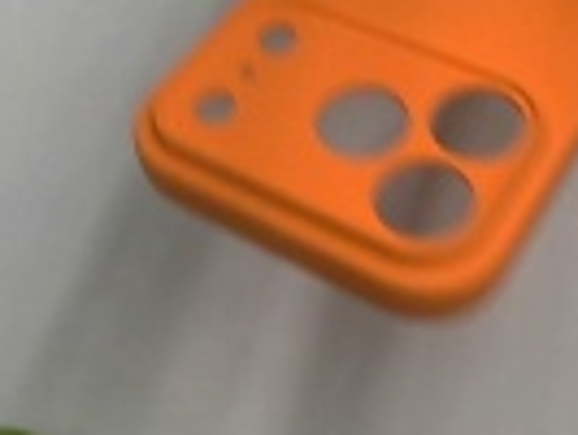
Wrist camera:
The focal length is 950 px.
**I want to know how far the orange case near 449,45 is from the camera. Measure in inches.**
Looks like 7.0in.

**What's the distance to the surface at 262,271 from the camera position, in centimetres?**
It's 25.6cm away.

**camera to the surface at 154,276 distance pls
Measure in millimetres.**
257mm from the camera.

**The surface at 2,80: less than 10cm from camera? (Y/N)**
N

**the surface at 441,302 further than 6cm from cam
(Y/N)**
Y

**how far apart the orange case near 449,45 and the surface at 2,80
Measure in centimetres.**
It comes to 16.8cm.

